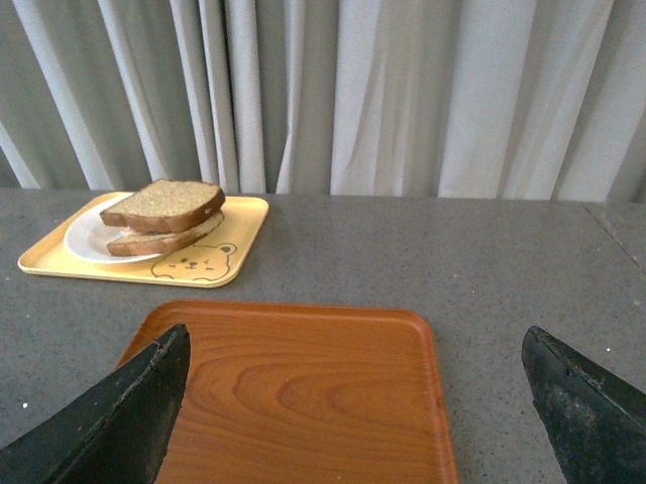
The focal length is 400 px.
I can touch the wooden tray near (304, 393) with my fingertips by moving 2.6 centimeters to the left, 23.0 centimeters down and 17.4 centimeters forward.
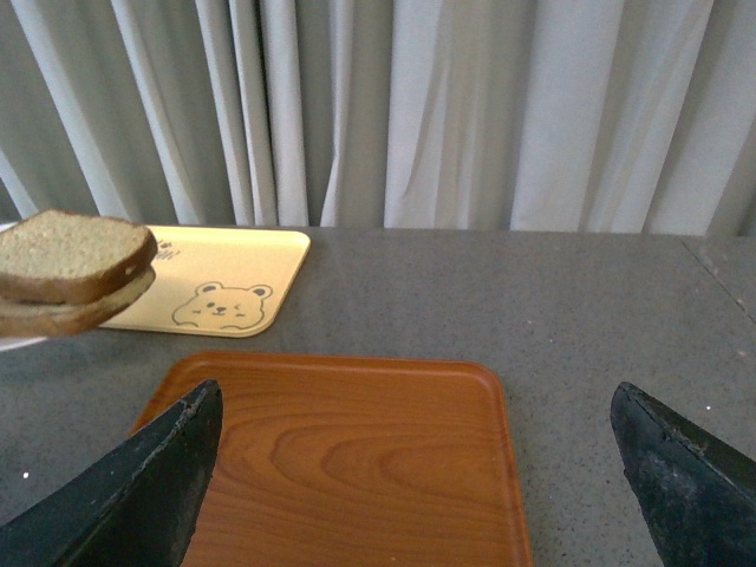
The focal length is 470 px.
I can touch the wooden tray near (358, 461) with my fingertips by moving 2.4 centimeters to the left, 22.9 centimeters down and 17.3 centimeters forward.
